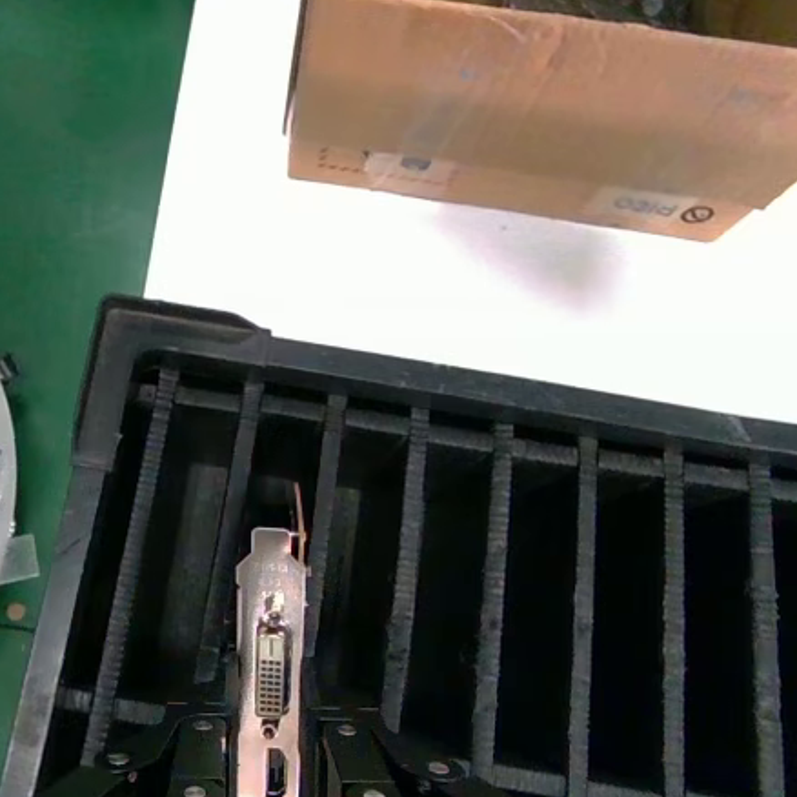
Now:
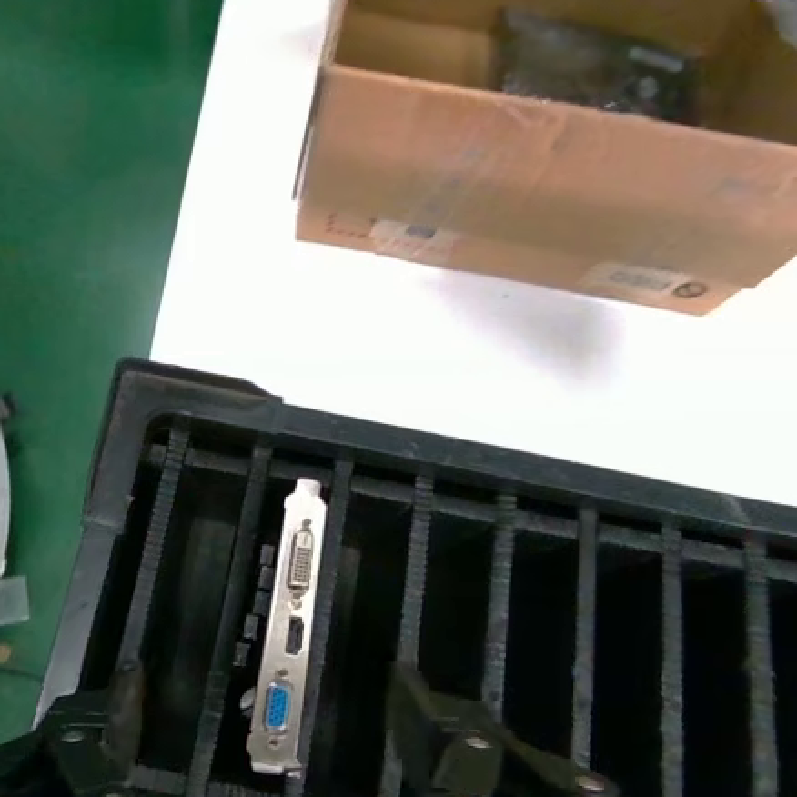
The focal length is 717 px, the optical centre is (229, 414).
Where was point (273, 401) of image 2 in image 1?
[261, 333]
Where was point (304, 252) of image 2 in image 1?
[296, 189]
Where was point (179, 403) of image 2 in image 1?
[165, 339]
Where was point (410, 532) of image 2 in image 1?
[407, 464]
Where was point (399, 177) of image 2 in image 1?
[390, 104]
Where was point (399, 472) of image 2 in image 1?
[393, 403]
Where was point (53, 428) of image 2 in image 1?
[57, 389]
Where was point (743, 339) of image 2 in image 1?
[752, 264]
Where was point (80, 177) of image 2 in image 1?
[74, 133]
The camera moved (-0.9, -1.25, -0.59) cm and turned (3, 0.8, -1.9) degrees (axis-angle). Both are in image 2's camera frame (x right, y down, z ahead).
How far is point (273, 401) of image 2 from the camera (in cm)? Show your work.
Match in image 1: (261, 333)
Lens distortion: small
Corrected for the turn = (261, 333) rotated by (-3, -0.8, 1.9) degrees = (253, 372)
Shift in y = 372 - 401 = -29 px
Pixels from centre = 372 - 414 = -42 px
Depth = (focal length * move down - pixels from centre * move ahead) / shift = (717 * (-1.25) - (-42) * (-0.59)) / (-29) = (-896.25 - 24.78) / (-29) = -921.03 / (-29) = 31.8 cm
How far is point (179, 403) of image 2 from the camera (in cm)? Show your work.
Match in image 1: (165, 339)
Lens distortion: small
Corrected for the turn = (165, 339) rotated by (-3, -0.8, 1.9) degrees = (157, 374)
Shift in y = 374 - 403 = -29 px
Pixels from centre = 374 - 414 = -40 px
Depth = (focal length * move down - pixels from centre * move ahead) / shift = (717 * (-1.25) - (-40) * (-0.59)) / (-29) = (-896.25 - 23.6) / (-29) = -919.85 / (-29) = 31.7 cm
